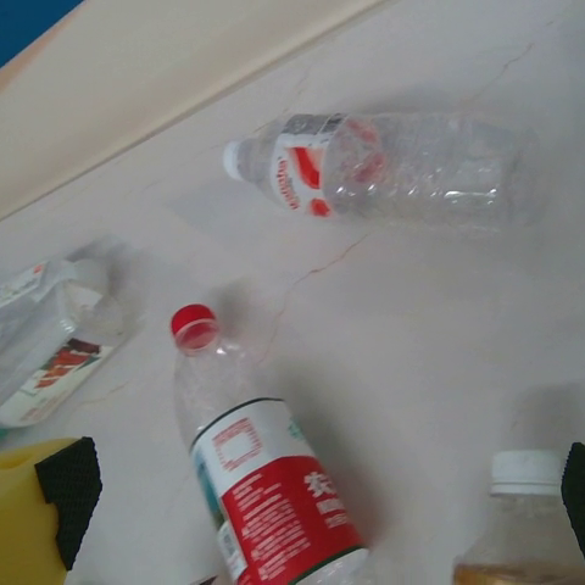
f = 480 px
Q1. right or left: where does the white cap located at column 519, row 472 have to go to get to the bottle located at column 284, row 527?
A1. Left.

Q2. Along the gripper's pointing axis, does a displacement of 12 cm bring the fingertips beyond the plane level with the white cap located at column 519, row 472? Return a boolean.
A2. True

